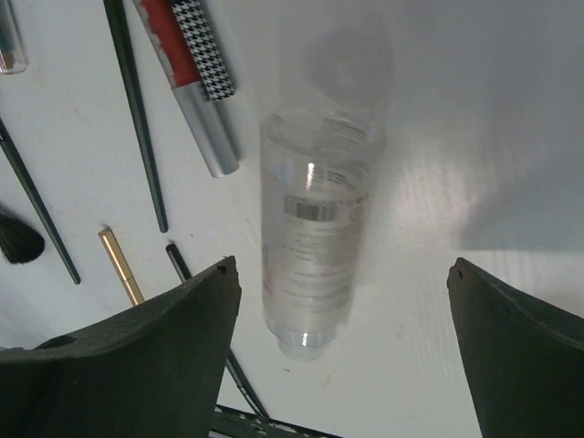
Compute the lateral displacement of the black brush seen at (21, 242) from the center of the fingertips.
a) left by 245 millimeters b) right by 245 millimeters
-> a
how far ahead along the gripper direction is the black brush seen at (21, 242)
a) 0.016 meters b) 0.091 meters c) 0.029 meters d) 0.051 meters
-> b
